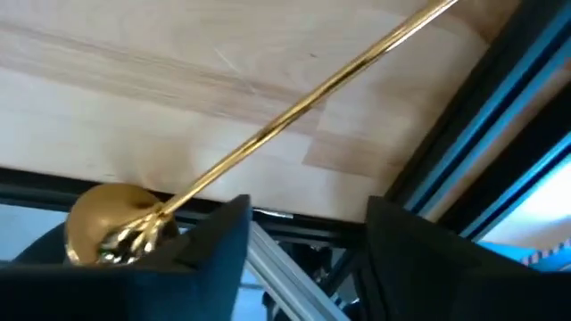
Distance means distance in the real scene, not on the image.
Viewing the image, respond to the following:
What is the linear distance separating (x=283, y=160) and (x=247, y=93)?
4.9 centimetres

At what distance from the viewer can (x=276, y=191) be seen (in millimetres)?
192

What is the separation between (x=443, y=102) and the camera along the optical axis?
0.501ft

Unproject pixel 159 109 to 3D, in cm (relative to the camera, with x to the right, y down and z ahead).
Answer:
(-6.5, -2.6, 15.0)

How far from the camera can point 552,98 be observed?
14.6 centimetres

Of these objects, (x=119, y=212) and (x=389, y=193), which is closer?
(x=119, y=212)

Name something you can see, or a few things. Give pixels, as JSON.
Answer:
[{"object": "fallen gold holder", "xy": [294, 116]}]

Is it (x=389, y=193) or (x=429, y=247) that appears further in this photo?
(x=389, y=193)

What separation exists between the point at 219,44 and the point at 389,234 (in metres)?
0.105

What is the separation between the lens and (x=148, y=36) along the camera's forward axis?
0.416 feet

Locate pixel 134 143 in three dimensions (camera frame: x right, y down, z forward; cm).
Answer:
(-8.5, -0.9, 16.3)

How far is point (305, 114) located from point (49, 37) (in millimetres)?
121

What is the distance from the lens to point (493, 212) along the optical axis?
18.2cm

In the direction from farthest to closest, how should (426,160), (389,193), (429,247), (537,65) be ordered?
(389,193), (426,160), (537,65), (429,247)

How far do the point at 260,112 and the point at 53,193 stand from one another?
0.473 ft

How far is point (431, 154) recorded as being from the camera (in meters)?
0.162

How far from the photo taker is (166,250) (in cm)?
6.5

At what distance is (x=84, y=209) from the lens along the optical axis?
0.484 ft
